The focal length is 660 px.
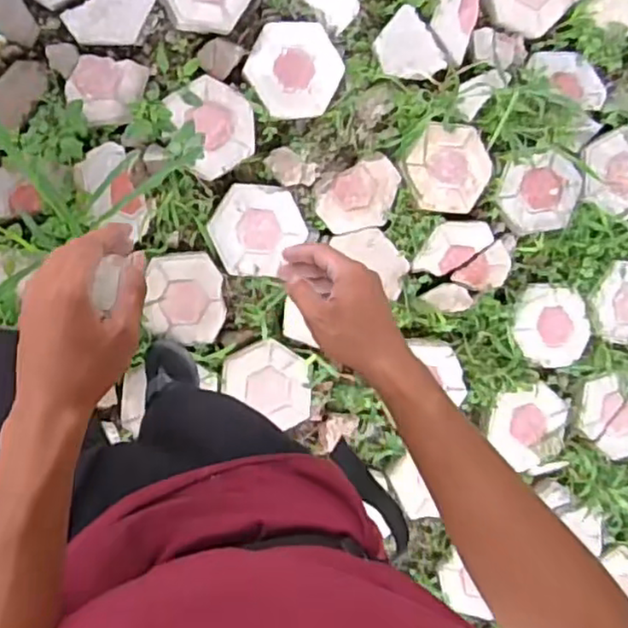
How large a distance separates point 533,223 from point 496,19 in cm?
47.9

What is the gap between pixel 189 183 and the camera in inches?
54.84

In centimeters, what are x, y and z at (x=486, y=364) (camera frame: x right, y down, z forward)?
(39.4, 11.3, 157.2)

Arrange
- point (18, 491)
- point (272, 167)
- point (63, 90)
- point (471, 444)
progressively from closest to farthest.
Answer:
point (18, 491) → point (471, 444) → point (63, 90) → point (272, 167)

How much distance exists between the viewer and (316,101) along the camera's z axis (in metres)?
1.43

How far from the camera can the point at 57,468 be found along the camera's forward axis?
418 millimetres

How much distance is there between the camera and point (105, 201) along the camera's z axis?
1276mm

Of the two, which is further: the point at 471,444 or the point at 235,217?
the point at 235,217

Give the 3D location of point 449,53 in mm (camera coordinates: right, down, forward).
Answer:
(304, -587, 1468)

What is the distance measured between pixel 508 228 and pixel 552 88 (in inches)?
13.01

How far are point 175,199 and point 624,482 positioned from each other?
1.26 meters

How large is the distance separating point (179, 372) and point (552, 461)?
0.92 metres

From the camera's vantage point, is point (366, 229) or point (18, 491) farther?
point (366, 229)

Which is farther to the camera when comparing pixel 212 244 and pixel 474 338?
pixel 474 338

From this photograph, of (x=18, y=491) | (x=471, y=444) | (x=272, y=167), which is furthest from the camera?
(x=272, y=167)

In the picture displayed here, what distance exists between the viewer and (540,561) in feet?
1.51

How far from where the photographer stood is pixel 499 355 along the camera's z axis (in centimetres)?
157.8

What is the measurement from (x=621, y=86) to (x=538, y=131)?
24.6 centimetres

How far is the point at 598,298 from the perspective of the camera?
64.35 inches

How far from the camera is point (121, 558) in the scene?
19.14 inches

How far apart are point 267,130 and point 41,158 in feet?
1.58

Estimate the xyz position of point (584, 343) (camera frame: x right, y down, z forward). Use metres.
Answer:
(0.640, 0.066, 1.642)

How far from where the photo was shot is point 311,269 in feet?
1.97
